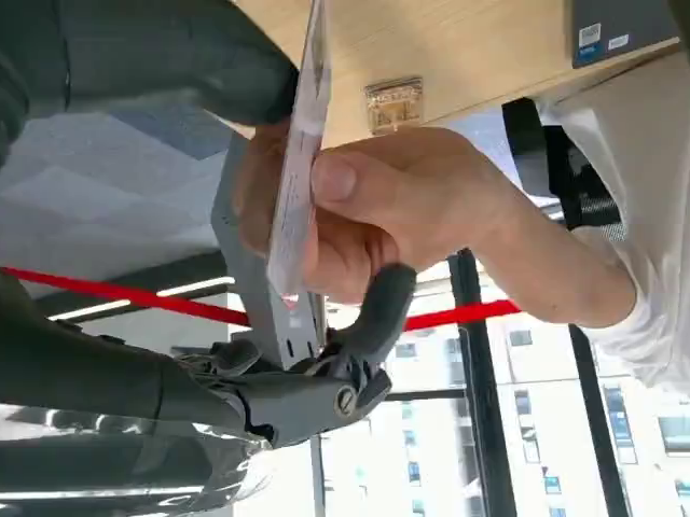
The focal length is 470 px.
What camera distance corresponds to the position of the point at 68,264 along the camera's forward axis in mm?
3422

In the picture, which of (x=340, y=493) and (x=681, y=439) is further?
(x=340, y=493)

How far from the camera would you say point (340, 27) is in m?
0.39

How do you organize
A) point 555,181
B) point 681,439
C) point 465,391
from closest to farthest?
point 555,181 → point 681,439 → point 465,391

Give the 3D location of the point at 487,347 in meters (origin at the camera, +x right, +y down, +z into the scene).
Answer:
(1.086, 0.685, 3.669)

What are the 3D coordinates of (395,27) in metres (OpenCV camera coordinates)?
(0.041, -0.195, 0.398)

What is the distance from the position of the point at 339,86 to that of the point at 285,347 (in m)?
0.90

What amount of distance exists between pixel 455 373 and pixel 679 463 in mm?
1483

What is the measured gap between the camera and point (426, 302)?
420.3 cm

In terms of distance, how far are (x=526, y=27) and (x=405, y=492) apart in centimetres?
394.6

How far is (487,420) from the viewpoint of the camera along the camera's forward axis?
345.4 centimetres

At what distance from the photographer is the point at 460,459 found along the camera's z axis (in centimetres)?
366.1

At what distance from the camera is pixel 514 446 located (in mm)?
3449

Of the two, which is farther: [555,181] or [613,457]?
[613,457]

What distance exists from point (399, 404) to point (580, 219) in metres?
3.32

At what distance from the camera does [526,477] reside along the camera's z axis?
3.35 metres

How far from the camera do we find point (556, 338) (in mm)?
3547
